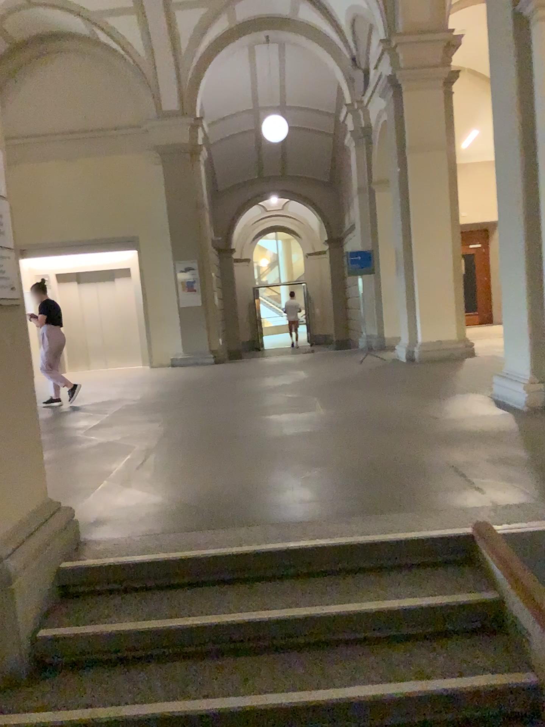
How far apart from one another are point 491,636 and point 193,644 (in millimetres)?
1138

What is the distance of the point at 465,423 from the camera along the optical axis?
15.3 feet

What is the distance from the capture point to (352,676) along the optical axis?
2.13 metres

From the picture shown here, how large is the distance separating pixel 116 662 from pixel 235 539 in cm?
71

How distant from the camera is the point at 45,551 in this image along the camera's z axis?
8.27 feet

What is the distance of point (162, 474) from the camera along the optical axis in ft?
12.9

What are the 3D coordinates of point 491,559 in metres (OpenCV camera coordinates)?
(0.83, 0.76, 2.30)

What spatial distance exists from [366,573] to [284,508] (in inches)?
26.2

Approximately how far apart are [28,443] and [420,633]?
180 centimetres

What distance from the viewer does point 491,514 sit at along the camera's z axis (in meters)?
2.80

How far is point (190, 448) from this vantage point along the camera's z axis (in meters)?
4.57

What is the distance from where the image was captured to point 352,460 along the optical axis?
3953 mm

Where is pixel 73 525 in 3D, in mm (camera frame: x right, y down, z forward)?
(-948, 778, 2863)

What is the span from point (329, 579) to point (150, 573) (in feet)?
2.52

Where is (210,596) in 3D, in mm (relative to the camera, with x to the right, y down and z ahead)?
(-262, 969, 2490)

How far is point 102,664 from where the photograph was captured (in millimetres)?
2318

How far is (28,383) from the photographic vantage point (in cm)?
271
